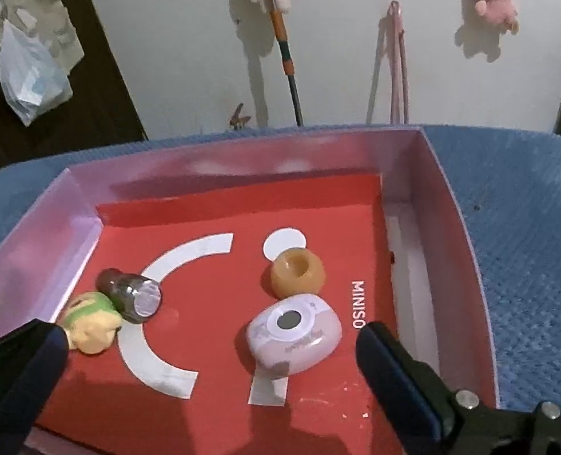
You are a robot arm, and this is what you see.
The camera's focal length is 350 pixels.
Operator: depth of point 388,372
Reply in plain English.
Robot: From the lens, point 388,372 is about 9.2 cm away.
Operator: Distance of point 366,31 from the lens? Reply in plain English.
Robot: From where the picture was taken, point 366,31 is about 102.5 cm away.
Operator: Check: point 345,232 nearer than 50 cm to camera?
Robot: Yes.
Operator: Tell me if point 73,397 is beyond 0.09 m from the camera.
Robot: Yes.
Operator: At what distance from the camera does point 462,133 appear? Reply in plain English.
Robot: Point 462,133 lies at roughly 34.4 cm from the camera.
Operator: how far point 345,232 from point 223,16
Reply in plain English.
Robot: The distance separating point 345,232 and point 223,16 is roughly 110.2 cm.
